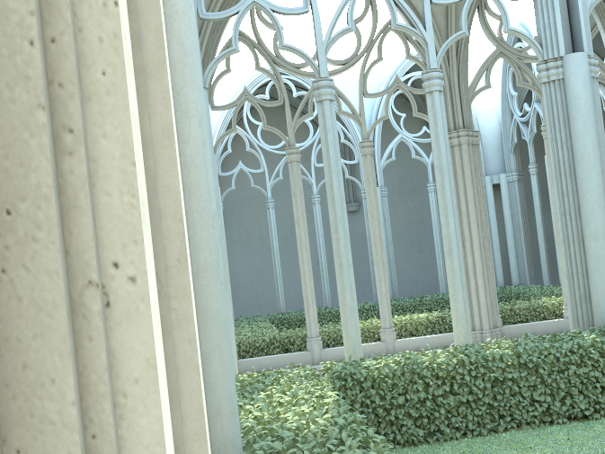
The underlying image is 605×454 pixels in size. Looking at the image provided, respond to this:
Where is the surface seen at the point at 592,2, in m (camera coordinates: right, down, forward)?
(3.45, -2.67, 9.38)

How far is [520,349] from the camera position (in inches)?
314

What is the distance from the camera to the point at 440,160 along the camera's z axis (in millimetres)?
9112

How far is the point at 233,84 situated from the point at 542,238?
10156 millimetres

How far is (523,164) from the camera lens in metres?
27.1

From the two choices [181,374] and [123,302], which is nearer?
[123,302]

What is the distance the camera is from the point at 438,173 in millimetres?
9144

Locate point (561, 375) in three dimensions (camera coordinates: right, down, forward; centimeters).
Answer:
(263, 151, 794)

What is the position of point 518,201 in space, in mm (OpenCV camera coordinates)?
(5981, -699, 21858)

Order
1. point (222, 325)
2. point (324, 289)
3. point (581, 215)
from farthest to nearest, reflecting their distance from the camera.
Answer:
point (324, 289)
point (581, 215)
point (222, 325)

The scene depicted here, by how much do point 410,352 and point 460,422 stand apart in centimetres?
93

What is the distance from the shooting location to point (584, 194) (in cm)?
901

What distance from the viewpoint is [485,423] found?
8.05 metres

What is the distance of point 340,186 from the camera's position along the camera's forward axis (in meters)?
9.03

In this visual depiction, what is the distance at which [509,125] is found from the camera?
72.2ft

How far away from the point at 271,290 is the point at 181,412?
25336mm

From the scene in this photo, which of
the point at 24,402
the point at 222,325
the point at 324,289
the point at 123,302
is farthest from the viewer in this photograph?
the point at 324,289

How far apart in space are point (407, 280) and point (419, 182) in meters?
3.36

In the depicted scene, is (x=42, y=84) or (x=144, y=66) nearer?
(x=42, y=84)

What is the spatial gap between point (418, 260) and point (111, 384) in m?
26.5

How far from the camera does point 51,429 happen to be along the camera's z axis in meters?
0.40

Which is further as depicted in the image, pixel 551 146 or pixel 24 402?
pixel 551 146

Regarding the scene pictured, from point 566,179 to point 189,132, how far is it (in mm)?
6197
